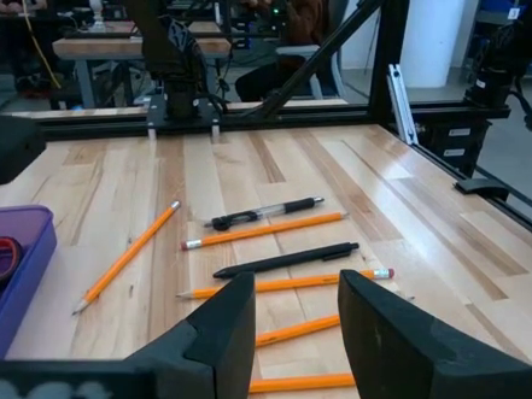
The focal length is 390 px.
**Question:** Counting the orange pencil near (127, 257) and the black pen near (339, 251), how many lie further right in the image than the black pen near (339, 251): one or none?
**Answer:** none

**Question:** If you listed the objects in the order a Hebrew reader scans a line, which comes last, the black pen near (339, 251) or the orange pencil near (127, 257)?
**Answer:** the orange pencil

